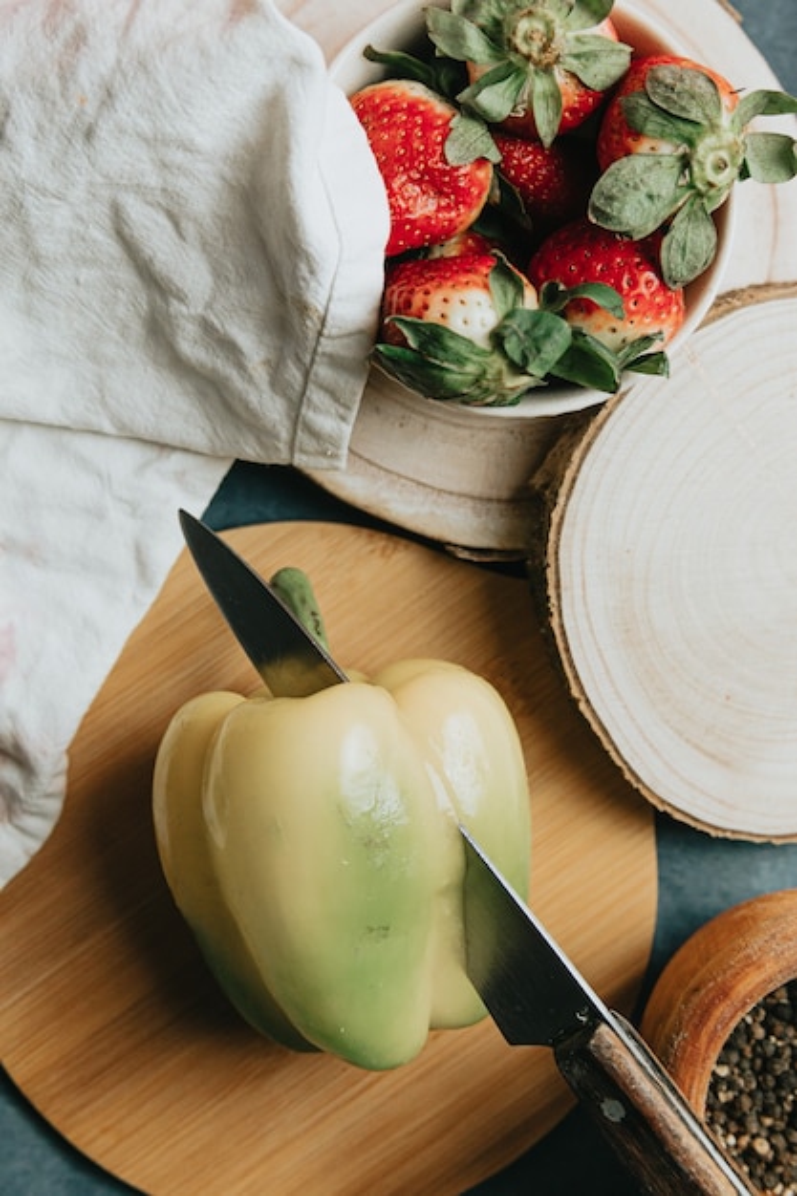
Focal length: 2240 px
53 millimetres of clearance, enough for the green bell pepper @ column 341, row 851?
no
